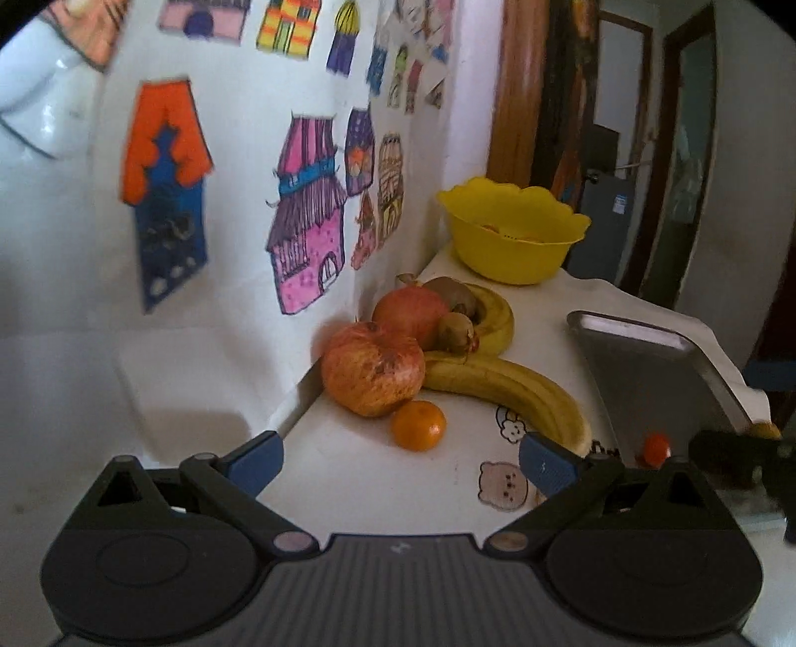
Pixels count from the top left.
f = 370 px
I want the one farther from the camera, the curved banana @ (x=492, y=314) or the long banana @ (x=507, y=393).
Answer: the curved banana
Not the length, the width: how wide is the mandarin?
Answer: 35 mm
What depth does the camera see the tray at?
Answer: 346 mm
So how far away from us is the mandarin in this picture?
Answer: 220 mm
